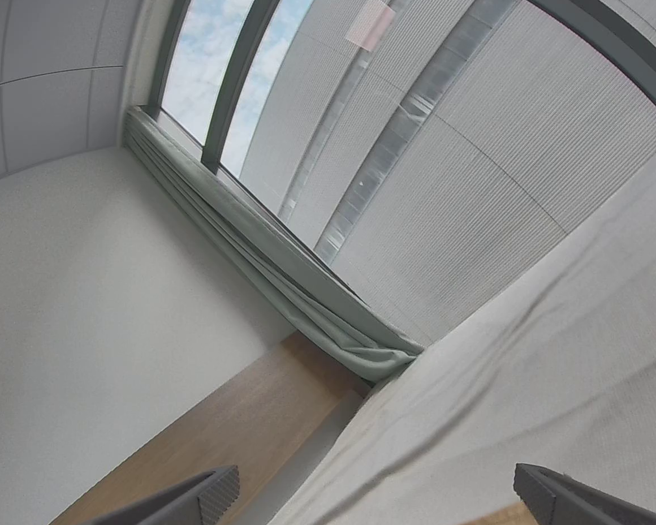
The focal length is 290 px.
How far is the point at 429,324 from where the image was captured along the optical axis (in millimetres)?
1116

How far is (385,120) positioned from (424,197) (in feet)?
1.057

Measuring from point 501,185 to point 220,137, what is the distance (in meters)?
1.507

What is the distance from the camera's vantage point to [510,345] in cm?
44.5

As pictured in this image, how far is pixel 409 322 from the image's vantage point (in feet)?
3.827

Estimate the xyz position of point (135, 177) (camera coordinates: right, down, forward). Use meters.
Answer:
(-1.311, -0.610, 1.857)

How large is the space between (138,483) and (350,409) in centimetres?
93.2

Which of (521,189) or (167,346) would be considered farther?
(167,346)

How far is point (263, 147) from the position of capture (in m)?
1.457

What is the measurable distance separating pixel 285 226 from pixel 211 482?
1.424 m

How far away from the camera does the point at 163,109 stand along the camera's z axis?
2.052m

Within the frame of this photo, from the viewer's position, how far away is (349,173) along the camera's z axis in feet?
3.909

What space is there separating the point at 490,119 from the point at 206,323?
4.576 ft

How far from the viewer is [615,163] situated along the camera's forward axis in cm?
62.2

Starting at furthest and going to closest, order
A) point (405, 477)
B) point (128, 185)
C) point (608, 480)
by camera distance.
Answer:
1. point (128, 185)
2. point (405, 477)
3. point (608, 480)

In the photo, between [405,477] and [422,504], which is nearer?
[422,504]

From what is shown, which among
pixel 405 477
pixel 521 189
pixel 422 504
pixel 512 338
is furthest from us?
pixel 521 189

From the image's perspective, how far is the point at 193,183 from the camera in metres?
1.567

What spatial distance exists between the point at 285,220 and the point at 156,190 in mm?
1035

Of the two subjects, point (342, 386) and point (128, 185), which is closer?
point (342, 386)

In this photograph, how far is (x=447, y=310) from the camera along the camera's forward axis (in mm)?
1061

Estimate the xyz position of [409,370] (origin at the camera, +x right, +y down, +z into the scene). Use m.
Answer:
(0.304, 0.404, 1.028)

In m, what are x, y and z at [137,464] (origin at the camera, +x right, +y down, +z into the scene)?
(-0.667, 0.624, 0.750)
